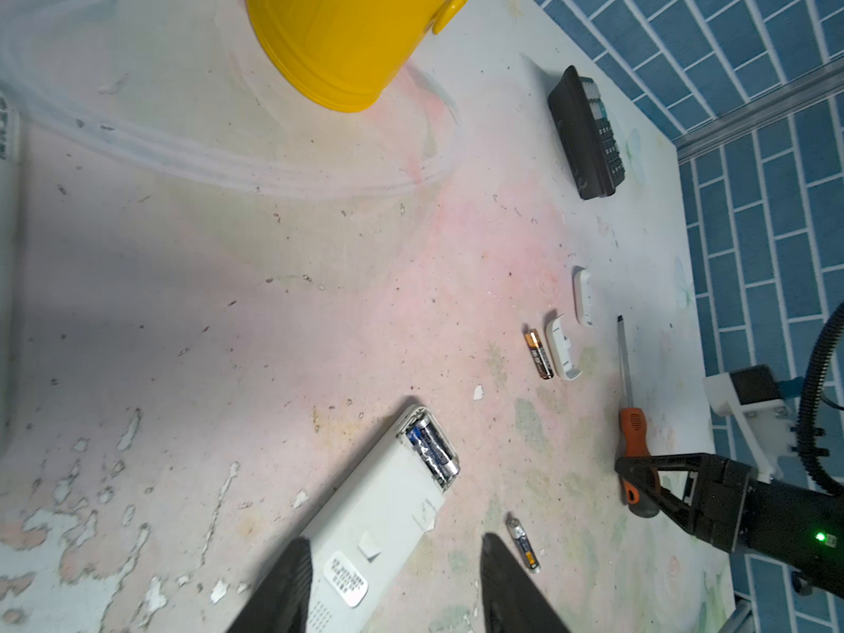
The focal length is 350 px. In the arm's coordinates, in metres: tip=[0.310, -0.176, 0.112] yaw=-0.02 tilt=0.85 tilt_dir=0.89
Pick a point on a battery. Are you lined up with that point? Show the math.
Battery: at (537, 348)
Where the gripper would land if it went straight down: (267, 486)
Error right in the image ~ 0.222 m
Error up in the image ~ 0.084 m
Image right, in the arm's axes = (cos(yaw), sin(yaw)) = (cos(-0.02), sin(-0.02)) = (1.000, -0.020)
Image up, in the arm's axes = (-sin(yaw), cos(yaw)) = (0.020, 1.000)
Move = error right * image right + error up * image up = 0.222 * (1.000, -0.020) + 0.084 * (0.020, 1.000) = (0.224, 0.080) m
Goal = tip + move = (0.310, -0.176) + (0.224, 0.080) = (0.534, -0.096) m
Length of the move = sqrt(0.224**2 + 0.080**2) = 0.238 m
Lined up (within 0.02 m)? 0.238 >= 0.02, so no
